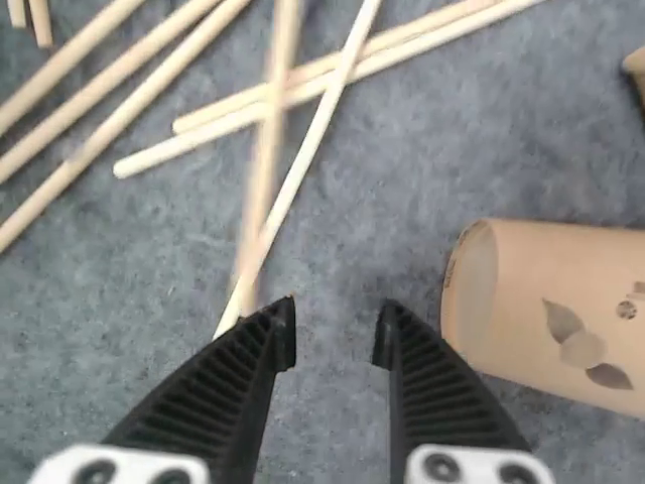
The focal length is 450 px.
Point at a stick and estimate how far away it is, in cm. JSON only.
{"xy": [300, 171], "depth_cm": 16.7}
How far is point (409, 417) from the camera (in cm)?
8.7
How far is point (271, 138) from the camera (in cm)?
17.2
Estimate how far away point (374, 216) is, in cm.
18.2
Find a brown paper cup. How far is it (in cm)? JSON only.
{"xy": [542, 299], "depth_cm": 14.5}
